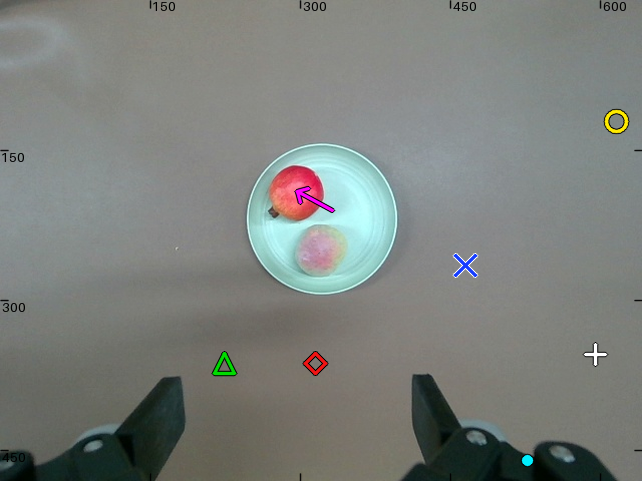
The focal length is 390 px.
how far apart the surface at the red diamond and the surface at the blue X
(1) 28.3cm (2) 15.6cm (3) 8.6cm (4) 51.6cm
(1) 28.3cm
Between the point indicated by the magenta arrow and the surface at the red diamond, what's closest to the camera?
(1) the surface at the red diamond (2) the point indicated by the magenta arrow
(2) the point indicated by the magenta arrow
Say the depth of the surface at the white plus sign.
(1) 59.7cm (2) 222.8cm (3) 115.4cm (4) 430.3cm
(1) 59.7cm
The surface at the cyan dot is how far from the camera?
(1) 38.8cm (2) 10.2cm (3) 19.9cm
(2) 10.2cm
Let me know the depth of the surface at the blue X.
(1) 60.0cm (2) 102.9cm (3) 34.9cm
(1) 60.0cm
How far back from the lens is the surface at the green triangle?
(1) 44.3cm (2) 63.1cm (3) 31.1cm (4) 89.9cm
(2) 63.1cm
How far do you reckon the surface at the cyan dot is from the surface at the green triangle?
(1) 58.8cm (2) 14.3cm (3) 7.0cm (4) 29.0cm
(1) 58.8cm
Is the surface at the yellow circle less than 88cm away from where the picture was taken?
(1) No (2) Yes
(2) Yes
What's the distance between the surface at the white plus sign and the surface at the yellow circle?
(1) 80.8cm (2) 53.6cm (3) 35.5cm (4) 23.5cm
(3) 35.5cm
